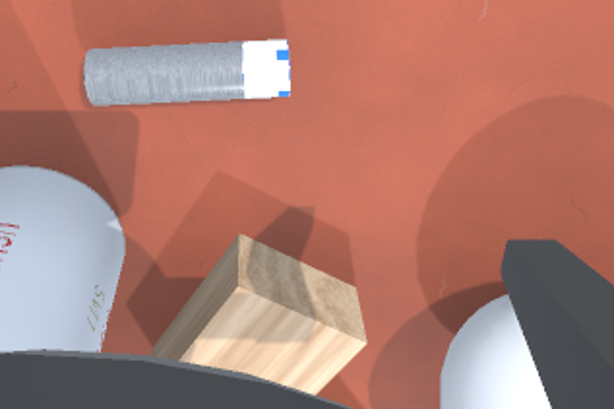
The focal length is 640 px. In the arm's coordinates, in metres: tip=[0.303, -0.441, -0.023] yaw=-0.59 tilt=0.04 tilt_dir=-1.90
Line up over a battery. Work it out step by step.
Battery: at (186, 72)
Going straight down, the gripper lands at: (202, 88)
Offset right in the picture ≈ -0.004 m
Offset up in the picture ≈ 0.004 m
Picture right, in the arm's axes = (cos(yaw), sin(yaw)) = (cos(-0.59), sin(-0.59)) = (0.831, -0.556)
Picture up, in the arm's axes = (-sin(yaw), cos(yaw)) = (0.556, 0.831)
Move = offset right × picture right + offset up × picture up = -0.004 × (0.831, -0.556) + 0.004 × (0.556, 0.831) = (-0.001, 0.006) m
New position = tip + move = (0.303, -0.441) + (-0.001, 0.006) = (0.302, -0.435) m
Distance to move = √((-0.001)² + 0.006²) = 0.006 m
Lined up already (within 0.02 m)? 0.006 < 0.02, so yes
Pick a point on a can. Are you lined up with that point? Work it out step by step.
Can: at (2, 274)
Going straight down, the gripper lands at: (202, 88)
Offset right in the picture ≈ -0.045 m
Offset up in the picture ≈ -0.030 m
Picture right, in the arm's axes = (cos(yaw), sin(yaw)) = (cos(-0.59), sin(-0.59)) = (0.831, -0.556)
Picture up, in the arm's axes = (-sin(yaw), cos(yaw)) = (0.556, 0.831)
Move = offset right × picture right + offset up × picture up = -0.045 × (0.831, -0.556) + (-0.030) × (0.556, 0.831) = (-0.054, 0.000) m
New position = tip + move = (0.303, -0.441) + (-0.054, 0.000) = (0.249, -0.441) m
Distance to move = √((-0.054)² + 0.000²) = 0.054 m
Lined up (within 0.02 m)? 0.054 ≥ 0.02, so no
